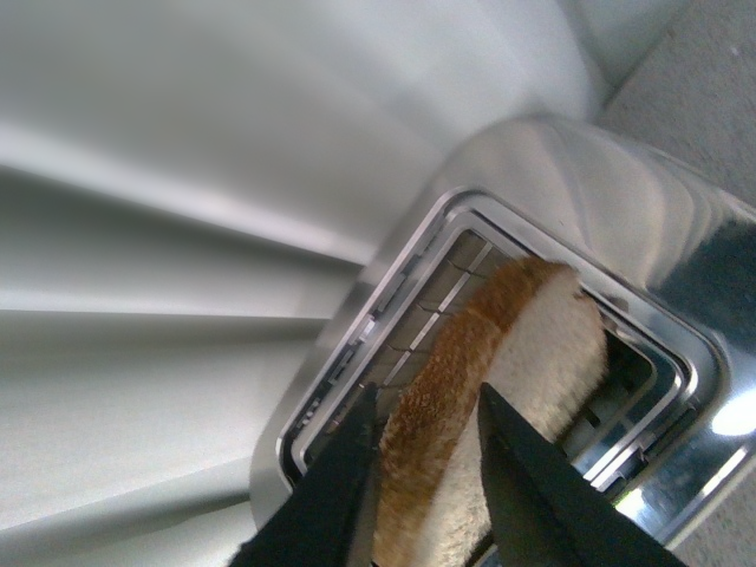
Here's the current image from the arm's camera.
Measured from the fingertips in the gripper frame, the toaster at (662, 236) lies 8.6 centimetres to the right, 0.7 centimetres up and 6.7 centimetres forward.
